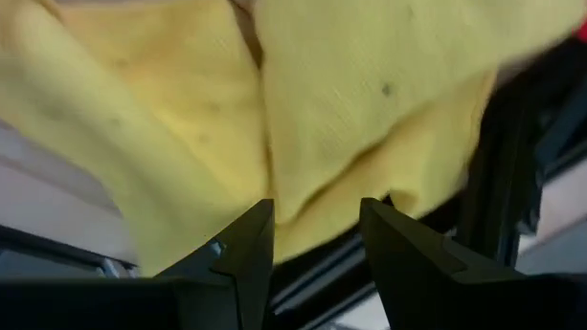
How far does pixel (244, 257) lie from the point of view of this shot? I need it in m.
0.065 meters
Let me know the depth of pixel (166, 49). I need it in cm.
11.8 centimeters
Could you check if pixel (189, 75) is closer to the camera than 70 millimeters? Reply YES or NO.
NO
